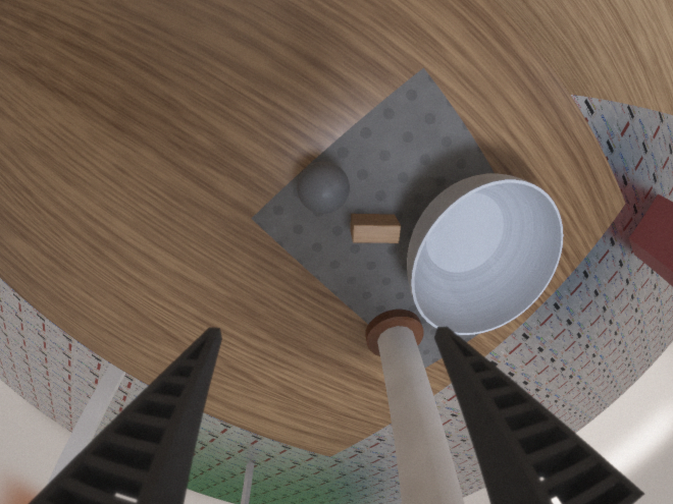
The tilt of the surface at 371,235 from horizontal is 0°.
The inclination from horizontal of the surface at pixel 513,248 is 48°.
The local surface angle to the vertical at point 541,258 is 10°.
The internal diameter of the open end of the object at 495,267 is 20 centimeters.
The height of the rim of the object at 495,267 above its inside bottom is 8 centimeters.
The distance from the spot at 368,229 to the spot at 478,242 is 17 centimeters.
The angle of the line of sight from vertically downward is 29°.
